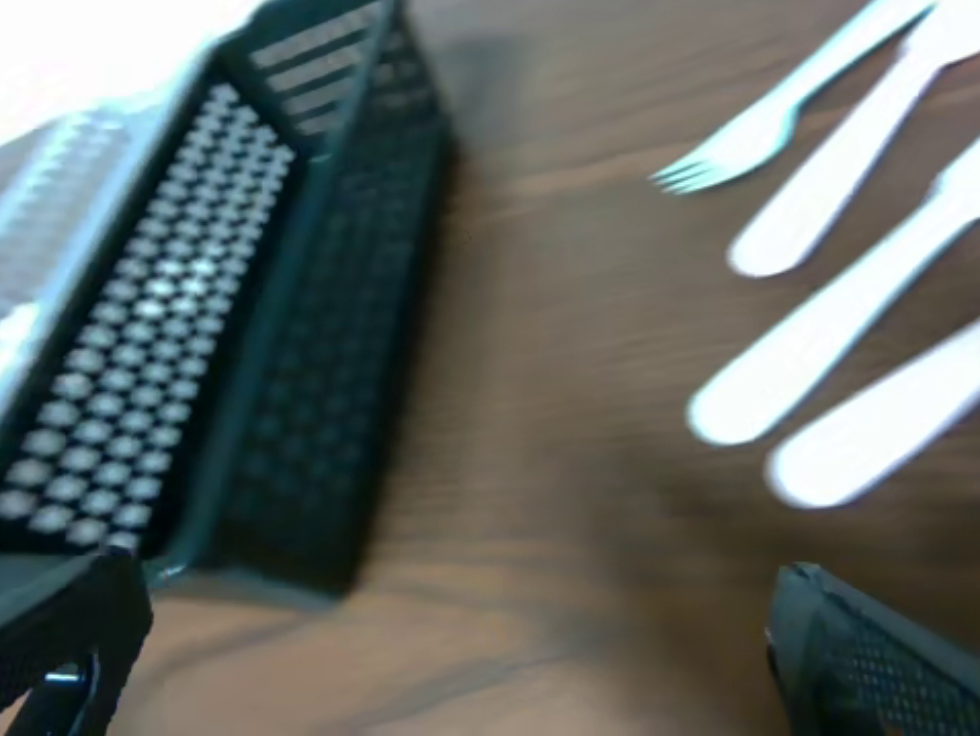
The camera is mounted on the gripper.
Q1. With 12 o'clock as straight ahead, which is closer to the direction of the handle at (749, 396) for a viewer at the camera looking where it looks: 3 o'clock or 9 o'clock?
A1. 3 o'clock.

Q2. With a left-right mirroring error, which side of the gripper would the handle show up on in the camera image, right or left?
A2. Left.

